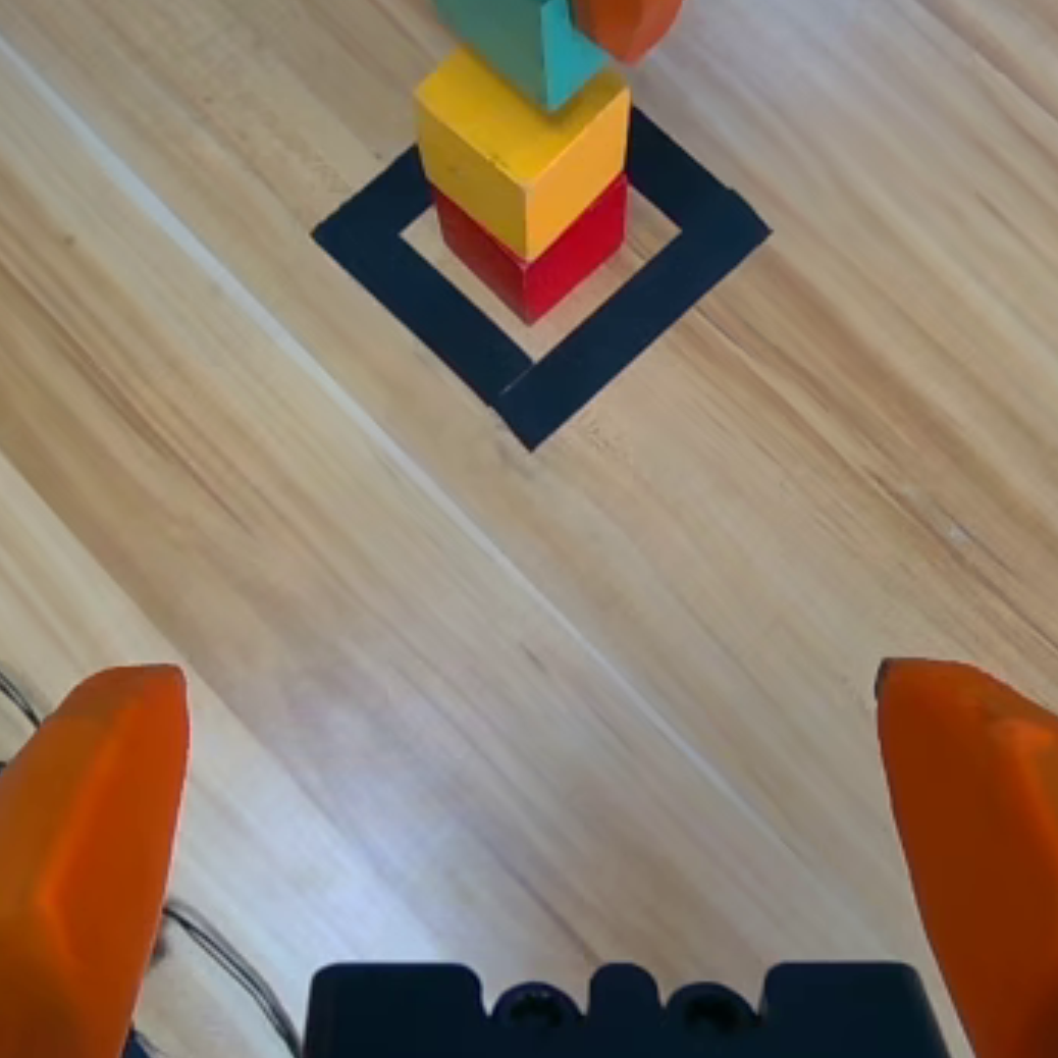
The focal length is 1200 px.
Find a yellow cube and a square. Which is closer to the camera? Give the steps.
Yellow cube: pixel (524, 169), depth ≈ 29.5 cm
Square: pixel (536, 395), depth ≈ 36.8 cm
Compare the depths: 29.5 < 36.8
Closer to the camera: yellow cube
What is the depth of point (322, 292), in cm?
37.8
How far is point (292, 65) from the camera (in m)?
0.390
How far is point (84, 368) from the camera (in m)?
0.379
